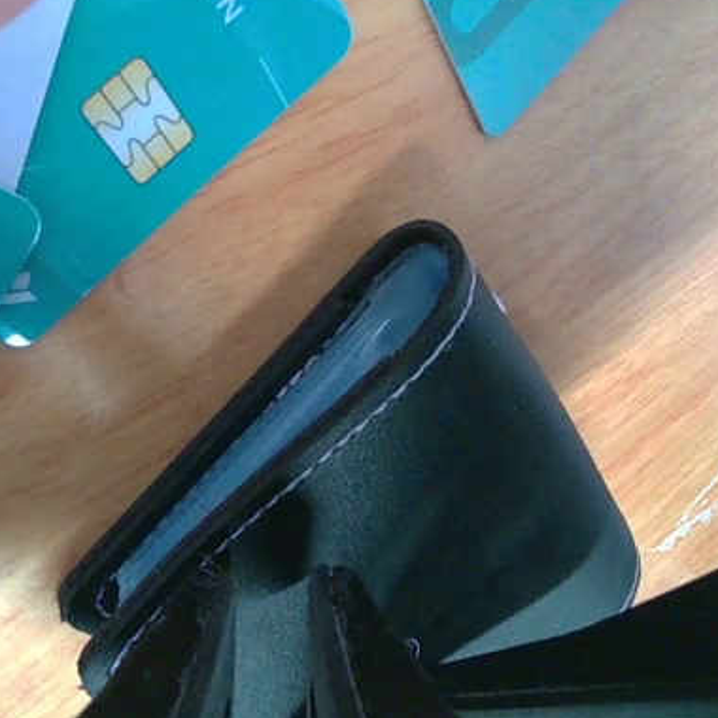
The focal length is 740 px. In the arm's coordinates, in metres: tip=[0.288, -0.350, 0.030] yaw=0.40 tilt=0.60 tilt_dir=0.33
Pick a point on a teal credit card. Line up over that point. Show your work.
Teal credit card: at (206, 19)
Going straight down, the gripper lands at: (257, 590)
Gap right in the image ≈ 0.003 m
Gap up in the image ≈ 0.068 m
Image right, in the arm's axes = (cos(yaw), sin(yaw)) = (cos(0.40), sin(0.40)) = (0.921, 0.389)
Image up, in the arm's axes = (-sin(yaw), cos(yaw)) = (-0.389, 0.921)
Move = gap right · image right + gap up · image up = 0.003 · (0.921, 0.389) + 0.068 · (-0.389, 0.921) = (-0.024, 0.064) m
New position = tip + move = (0.288, -0.350) + (-0.024, 0.064) = (0.264, -0.286) m
Length of the move = √((-0.024)² + 0.064²) = 0.068 m
Lined up already (within 0.02 m)? 0.068 ≥ 0.02, so no
